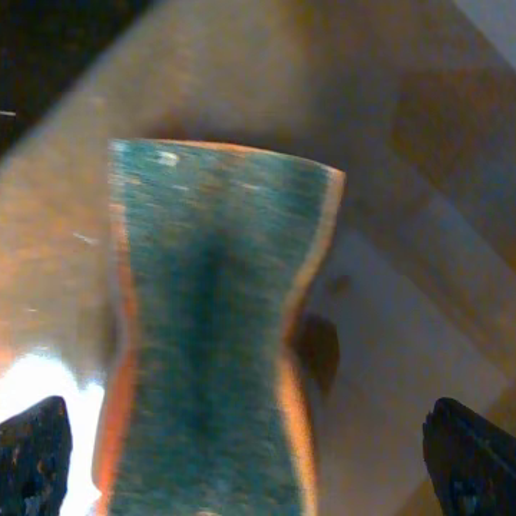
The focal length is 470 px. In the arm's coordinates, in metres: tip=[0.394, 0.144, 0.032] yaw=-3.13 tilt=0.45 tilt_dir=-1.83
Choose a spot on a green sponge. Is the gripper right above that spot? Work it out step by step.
Green sponge: pixel (209, 330)
Going straight down, the gripper lands at: (240, 411)
Error right in the image ≈ -0.007 m
Error up in the image ≈ 0.018 m
Image right, in the arm's axes = (cos(yaw), sin(yaw)) = (cos(-3.13), sin(-3.13)) = (-1.000, -0.012)
Image up, in the arm's axes = (-sin(yaw), cos(yaw)) = (0.012, -1.000)
Move = error right × image right + error up × image up = -0.007 × (-1.000, -0.012) + 0.018 × (0.012, -1.000) = (0.007, -0.018) m
Target = tip + move = (0.394, 0.144) + (0.007, -0.018) = (0.401, 0.126) m
Length of the move = √(0.007² + (-0.018)²) = 0.019 m
Lined up (within 0.02 m)? 0.019 < 0.02, so yes
